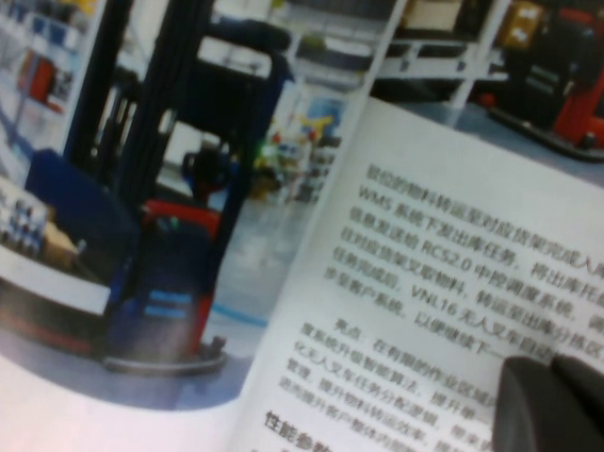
* **distance from camera to point <386, 235> (centimeters):** 12.0
* **distance point <386, 235> to point <394, 268> (centimeters):** 0.6
* **3D distance between point <413, 247> and point <568, 233> (centimeters):** 2.6
* **depth to point <394, 268> (centimeters):** 12.0
* **point <467, 305> camera range (centimeters):** 11.7
